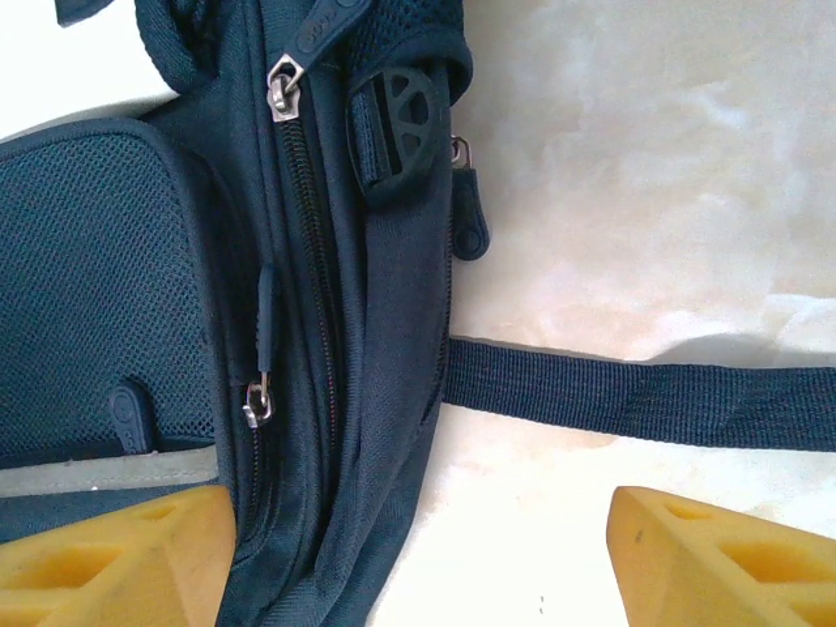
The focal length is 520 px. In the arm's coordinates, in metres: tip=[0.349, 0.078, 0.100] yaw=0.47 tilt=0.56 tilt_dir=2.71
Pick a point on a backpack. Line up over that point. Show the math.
Backpack: pixel (225, 260)
Going straight down, the gripper lands at: (513, 415)
Gap right in the picture ~ -0.068 m
Gap up in the picture ~ 0.051 m
Picture right, in the arm's axes = (cos(yaw), sin(yaw)) = (cos(0.47), sin(0.47)) = (0.892, 0.453)
Picture up, in the arm's axes = (-sin(yaw), cos(yaw)) = (-0.453, 0.892)
Move = gap right * picture right + gap up * picture up = -0.068 * (0.892, 0.453) + 0.051 * (-0.453, 0.892) = (-0.084, 0.015) m
Goal = tip + move = (0.349, 0.078) + (-0.084, 0.015) = (0.265, 0.093) m
Length of the move = sqrt((-0.084)**2 + 0.015**2) = 0.085 m
Lined up before moving (within 0.02 m)? 0.085 >= 0.02, so no
